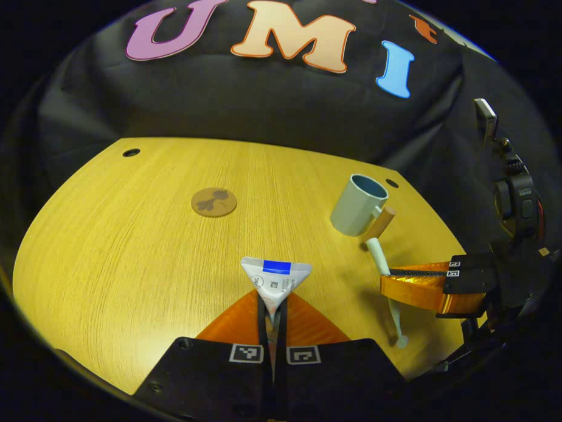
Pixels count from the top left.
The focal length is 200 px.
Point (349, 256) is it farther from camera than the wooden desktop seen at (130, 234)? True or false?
True
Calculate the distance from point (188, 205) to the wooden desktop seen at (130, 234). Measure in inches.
4.8in
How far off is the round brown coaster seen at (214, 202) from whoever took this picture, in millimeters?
340mm
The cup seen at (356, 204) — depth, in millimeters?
310mm
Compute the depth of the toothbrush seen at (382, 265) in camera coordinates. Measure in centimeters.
16.3cm
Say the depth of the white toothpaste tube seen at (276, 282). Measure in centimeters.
12.6cm
